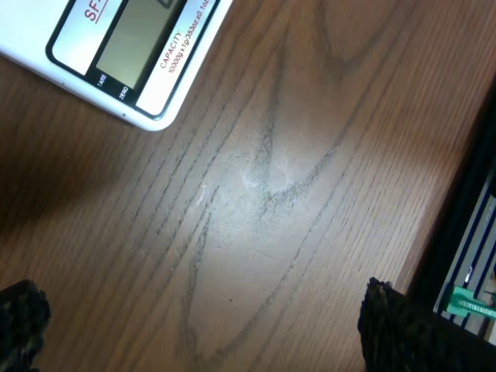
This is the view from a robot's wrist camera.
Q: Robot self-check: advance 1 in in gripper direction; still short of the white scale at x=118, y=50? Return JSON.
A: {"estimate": true}
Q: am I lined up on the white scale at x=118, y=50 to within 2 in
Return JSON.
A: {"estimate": false}
